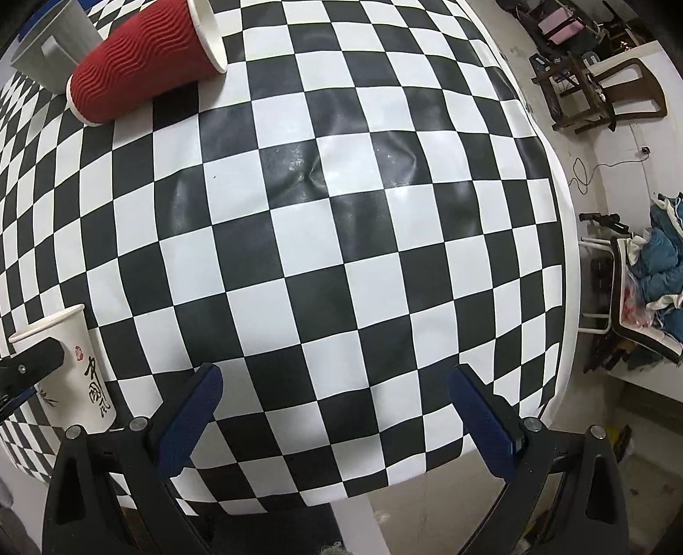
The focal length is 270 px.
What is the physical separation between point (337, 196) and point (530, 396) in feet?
0.88

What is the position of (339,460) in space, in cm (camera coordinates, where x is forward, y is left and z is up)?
(17.3, 0.1, -13.9)

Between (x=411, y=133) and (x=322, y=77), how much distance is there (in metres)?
0.08

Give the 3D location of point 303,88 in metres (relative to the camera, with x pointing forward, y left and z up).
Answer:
(0.154, 0.025, 0.131)

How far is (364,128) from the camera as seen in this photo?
0.16 metres

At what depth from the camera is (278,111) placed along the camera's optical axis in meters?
0.15

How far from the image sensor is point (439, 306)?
0.18 m

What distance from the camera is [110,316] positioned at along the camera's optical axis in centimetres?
13.6

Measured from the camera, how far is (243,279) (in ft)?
0.51

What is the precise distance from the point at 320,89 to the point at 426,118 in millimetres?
81

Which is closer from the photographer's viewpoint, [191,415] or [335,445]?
[191,415]

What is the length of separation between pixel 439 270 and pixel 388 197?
60 mm

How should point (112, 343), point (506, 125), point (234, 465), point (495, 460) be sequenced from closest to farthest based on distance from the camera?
point (495, 460) < point (112, 343) < point (234, 465) < point (506, 125)

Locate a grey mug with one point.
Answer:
(56, 42)

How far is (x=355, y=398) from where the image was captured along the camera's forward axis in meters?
0.17

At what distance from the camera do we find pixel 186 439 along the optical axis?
6.7 centimetres

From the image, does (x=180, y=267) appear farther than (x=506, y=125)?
No

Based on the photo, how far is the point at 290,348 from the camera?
0.16 m
